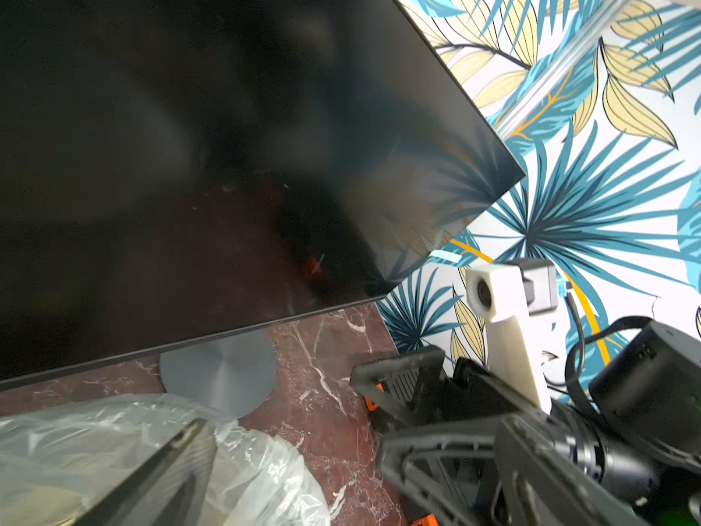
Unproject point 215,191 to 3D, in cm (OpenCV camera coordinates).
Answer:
(-8.6, -4.3, 18.9)

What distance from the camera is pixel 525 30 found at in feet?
2.088

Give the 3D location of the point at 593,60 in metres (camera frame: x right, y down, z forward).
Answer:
(0.567, -0.442, 0.673)

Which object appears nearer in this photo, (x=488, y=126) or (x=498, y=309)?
(x=498, y=309)

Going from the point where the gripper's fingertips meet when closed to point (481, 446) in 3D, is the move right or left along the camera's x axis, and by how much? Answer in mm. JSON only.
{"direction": "right", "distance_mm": 64}

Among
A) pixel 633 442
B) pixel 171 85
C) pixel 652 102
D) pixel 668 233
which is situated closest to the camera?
pixel 171 85

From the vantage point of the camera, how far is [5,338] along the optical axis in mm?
198

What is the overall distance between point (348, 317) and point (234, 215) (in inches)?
25.86

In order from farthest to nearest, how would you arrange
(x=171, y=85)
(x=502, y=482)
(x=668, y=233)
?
(x=668, y=233), (x=171, y=85), (x=502, y=482)

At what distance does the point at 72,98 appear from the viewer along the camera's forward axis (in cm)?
11.7

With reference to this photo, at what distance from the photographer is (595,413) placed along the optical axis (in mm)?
200

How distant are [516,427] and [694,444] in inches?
6.95

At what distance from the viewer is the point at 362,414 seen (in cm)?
65.2

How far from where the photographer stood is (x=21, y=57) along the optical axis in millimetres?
102

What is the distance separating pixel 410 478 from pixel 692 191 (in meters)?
0.744

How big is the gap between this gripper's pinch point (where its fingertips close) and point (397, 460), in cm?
7.0

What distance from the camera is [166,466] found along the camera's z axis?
2.89 inches

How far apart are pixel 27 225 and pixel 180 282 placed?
105mm

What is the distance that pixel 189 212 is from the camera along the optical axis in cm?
19.3

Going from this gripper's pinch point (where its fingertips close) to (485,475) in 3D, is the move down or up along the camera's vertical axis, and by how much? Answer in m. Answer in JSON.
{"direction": "down", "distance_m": 0.054}

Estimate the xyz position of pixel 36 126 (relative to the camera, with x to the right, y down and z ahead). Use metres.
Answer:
(-0.124, -0.051, 0.118)

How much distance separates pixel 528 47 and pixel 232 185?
0.799m

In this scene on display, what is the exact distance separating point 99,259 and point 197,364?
36.4cm

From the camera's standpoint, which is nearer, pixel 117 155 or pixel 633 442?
pixel 117 155

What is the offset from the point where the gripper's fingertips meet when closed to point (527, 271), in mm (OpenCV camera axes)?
(107, -46, 84)

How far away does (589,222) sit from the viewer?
636 mm

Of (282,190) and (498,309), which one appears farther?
(282,190)
